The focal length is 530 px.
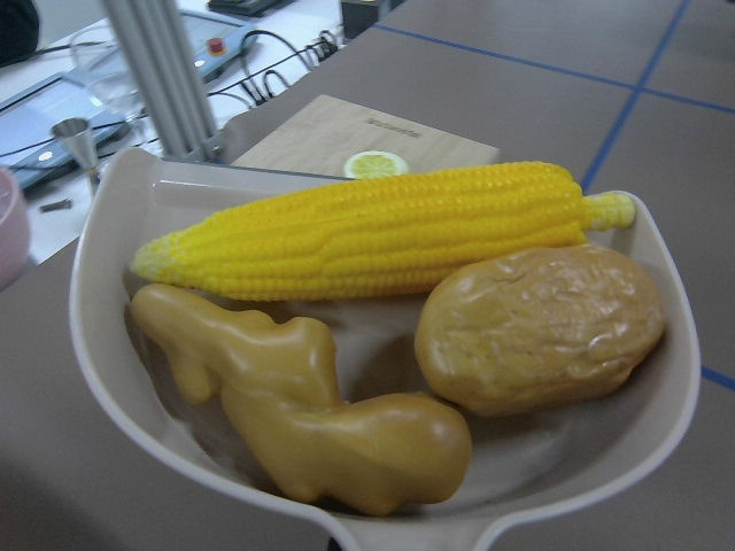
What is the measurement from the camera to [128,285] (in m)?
0.207

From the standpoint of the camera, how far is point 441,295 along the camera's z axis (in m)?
0.188

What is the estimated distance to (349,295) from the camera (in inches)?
8.12

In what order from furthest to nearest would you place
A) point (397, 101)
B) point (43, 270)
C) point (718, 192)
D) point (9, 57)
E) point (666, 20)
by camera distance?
point (9, 57) > point (666, 20) > point (397, 101) > point (718, 192) > point (43, 270)

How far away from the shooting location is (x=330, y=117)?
62.7 cm

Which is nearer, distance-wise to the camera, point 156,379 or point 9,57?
point 156,379

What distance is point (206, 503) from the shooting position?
0.349 metres

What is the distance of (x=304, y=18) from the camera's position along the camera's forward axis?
1.020 metres

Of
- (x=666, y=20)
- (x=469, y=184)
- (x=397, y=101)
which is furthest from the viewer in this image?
(x=666, y=20)

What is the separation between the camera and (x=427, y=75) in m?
0.719

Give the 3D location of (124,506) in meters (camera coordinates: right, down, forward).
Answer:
(-0.159, 0.149, 0.349)

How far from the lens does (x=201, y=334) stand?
17.8 centimetres

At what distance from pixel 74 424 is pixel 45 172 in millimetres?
485

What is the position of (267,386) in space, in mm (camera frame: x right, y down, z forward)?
(-32, 34, 167)

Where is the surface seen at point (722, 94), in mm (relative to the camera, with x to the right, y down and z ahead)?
(437, -227, 655)

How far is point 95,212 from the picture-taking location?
7.98 inches

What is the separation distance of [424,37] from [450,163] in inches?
13.35

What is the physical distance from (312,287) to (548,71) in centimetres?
63.9

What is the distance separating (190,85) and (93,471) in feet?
1.186

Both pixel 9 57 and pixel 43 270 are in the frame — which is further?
pixel 9 57

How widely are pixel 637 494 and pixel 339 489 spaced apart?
0.268m

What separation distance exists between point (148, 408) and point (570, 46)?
77.4 centimetres
